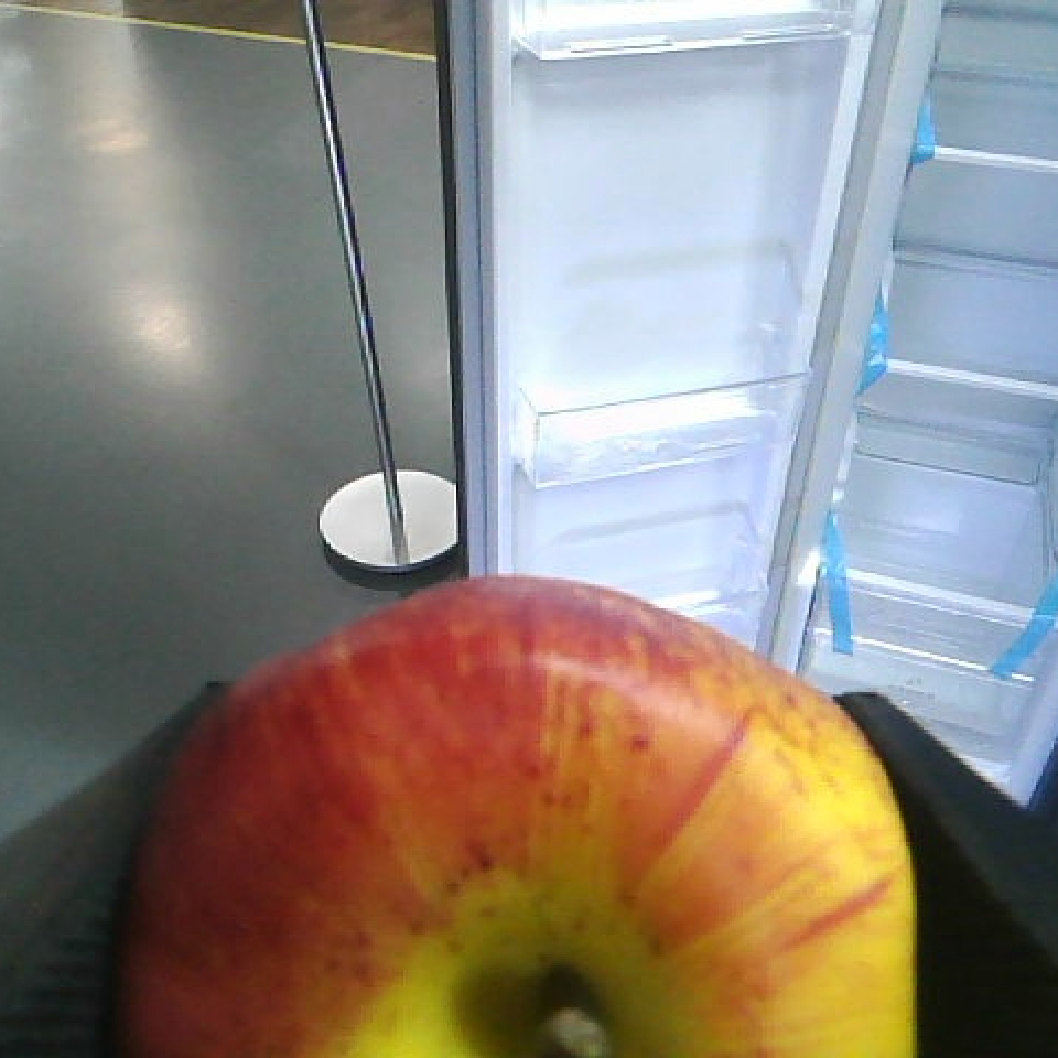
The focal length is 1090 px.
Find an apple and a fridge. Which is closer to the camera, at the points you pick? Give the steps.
Apple: pixel (525, 816), depth ≈ 8.4 cm
Fridge: pixel (854, 303), depth ≈ 109.6 cm
Compare the depths: 8.4 < 109.6
Closer: apple
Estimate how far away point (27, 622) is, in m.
1.823
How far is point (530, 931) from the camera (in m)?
0.085
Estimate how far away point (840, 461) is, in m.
1.323
